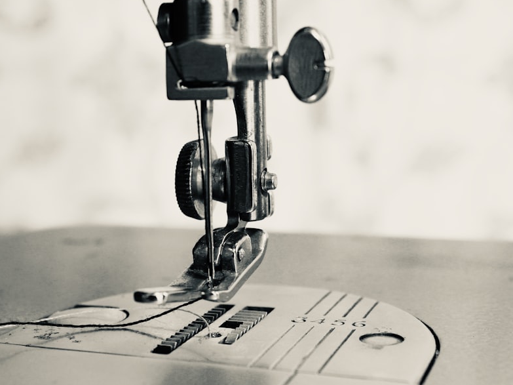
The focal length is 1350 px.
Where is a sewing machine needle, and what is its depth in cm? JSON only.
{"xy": [208, 182], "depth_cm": 20.4}
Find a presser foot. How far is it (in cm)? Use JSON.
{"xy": [227, 268], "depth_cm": 20.8}
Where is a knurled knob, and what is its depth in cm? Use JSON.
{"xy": [190, 182], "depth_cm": 20.6}
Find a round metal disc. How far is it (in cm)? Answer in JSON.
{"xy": [308, 65], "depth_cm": 19.2}
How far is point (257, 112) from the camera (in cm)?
21.3
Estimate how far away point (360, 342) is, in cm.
20.1
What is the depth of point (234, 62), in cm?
19.5
